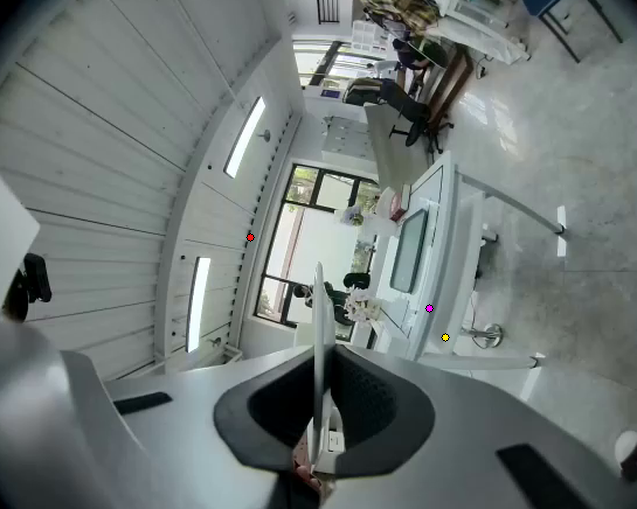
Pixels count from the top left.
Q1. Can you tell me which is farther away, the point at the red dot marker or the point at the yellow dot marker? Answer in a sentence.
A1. The more distant is the point at the red dot marker.

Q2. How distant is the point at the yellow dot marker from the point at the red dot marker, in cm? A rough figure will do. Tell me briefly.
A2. roughly 360 centimetres

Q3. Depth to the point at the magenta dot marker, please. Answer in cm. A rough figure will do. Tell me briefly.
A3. About 47 centimetres from the camera.

